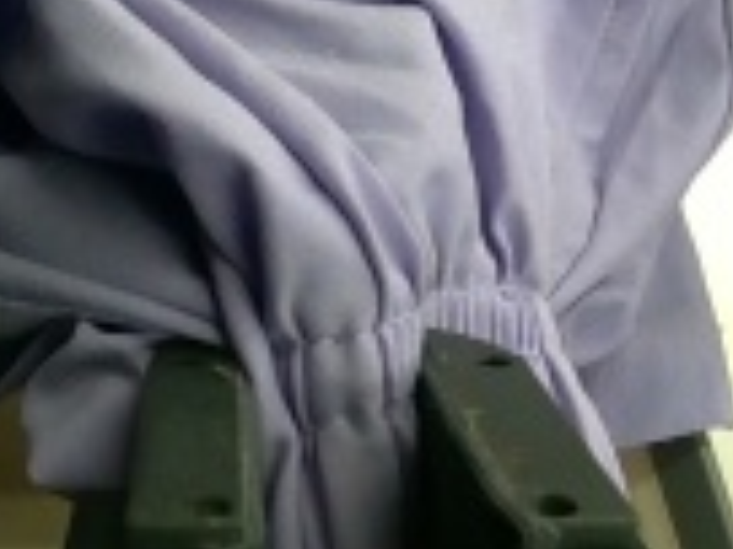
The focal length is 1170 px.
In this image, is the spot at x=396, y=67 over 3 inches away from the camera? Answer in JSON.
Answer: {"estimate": true}
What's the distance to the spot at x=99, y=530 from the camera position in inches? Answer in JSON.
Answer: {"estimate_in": 3.6}
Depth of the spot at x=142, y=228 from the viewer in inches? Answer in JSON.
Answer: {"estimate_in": 4.4}
